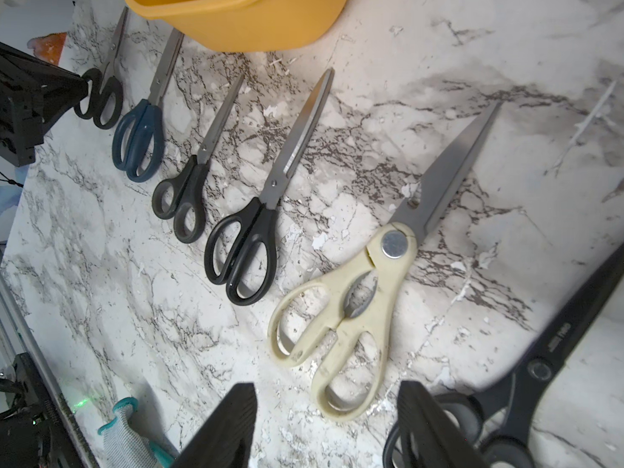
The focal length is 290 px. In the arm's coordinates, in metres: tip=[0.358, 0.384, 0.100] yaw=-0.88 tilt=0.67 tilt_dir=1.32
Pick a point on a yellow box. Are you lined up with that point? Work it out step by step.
Yellow box: at (235, 18)
Going straight down, the gripper lands at: (373, 342)
Error right in the image: about -0.066 m
Error up in the image: about 0.168 m
Image right, in the arm's axes = (cos(yaw), sin(yaw)) = (cos(-0.88), sin(-0.88)) = (0.637, -0.771)
Image up, in the arm's axes = (-sin(yaw), cos(yaw)) = (0.771, 0.637)
Move = error right * image right + error up * image up = -0.066 * (0.637, -0.771) + 0.168 * (0.771, 0.637) = (0.087, 0.158) m
Goal = tip + move = (0.358, 0.384) + (0.087, 0.158) = (0.445, 0.542) m
Length of the move = sqrt(0.087^2 + 0.158^2) = 0.180 m
Lined up (within 0.02 m)? 0.180 >= 0.02, so no
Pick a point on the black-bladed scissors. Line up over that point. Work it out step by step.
Black-bladed scissors: at (102, 78)
Going straight down, the gripper lands at: (373, 342)
Error right in the image: about -0.293 m
Error up in the image: about 0.222 m
Image right, in the arm's axes = (cos(yaw), sin(yaw)) = (cos(-0.88), sin(-0.88)) = (0.637, -0.771)
Image up, in the arm's axes = (-sin(yaw), cos(yaw)) = (0.771, 0.637)
Move = error right * image right + error up * image up = -0.293 * (0.637, -0.771) + 0.222 * (0.771, 0.637) = (-0.015, 0.367) m
Goal = tip + move = (0.358, 0.384) + (-0.015, 0.367) = (0.343, 0.751) m
Length of the move = sqrt((-0.015)^2 + 0.367^2) = 0.367 m
Already lined up (within 0.02 m)? 0.367 >= 0.02, so no
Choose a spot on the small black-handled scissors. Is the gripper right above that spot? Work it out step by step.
Small black-handled scissors: at (184, 186)
Going straight down, the gripper lands at: (373, 342)
Error right in the image: about -0.160 m
Error up in the image: about 0.100 m
Image right, in the arm's axes = (cos(yaw), sin(yaw)) = (cos(-0.88), sin(-0.88)) = (0.637, -0.771)
Image up, in the arm's axes = (-sin(yaw), cos(yaw)) = (0.771, 0.637)
Move = error right * image right + error up * image up = -0.160 * (0.637, -0.771) + 0.100 * (0.771, 0.637) = (-0.025, 0.187) m
Goal = tip + move = (0.358, 0.384) + (-0.025, 0.187) = (0.333, 0.571) m
Length of the move = sqrt((-0.025)^2 + 0.187^2) = 0.189 m
Lined up (within 0.02 m)? 0.189 >= 0.02, so no
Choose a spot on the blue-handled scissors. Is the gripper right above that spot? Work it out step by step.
Blue-handled scissors: at (144, 119)
Going straight down, the gripper lands at: (373, 342)
Error right in the image: about -0.210 m
Error up in the image: about 0.162 m
Image right, in the arm's axes = (cos(yaw), sin(yaw)) = (cos(-0.88), sin(-0.88)) = (0.637, -0.771)
Image up, in the arm's axes = (-sin(yaw), cos(yaw)) = (0.771, 0.637)
Move = error right * image right + error up * image up = -0.210 * (0.637, -0.771) + 0.162 * (0.771, 0.637) = (-0.009, 0.265) m
Goal = tip + move = (0.358, 0.384) + (-0.009, 0.265) = (0.349, 0.649) m
Length of the move = sqrt((-0.009)^2 + 0.265^2) = 0.265 m
Lined up (within 0.02 m)? 0.265 >= 0.02, so no
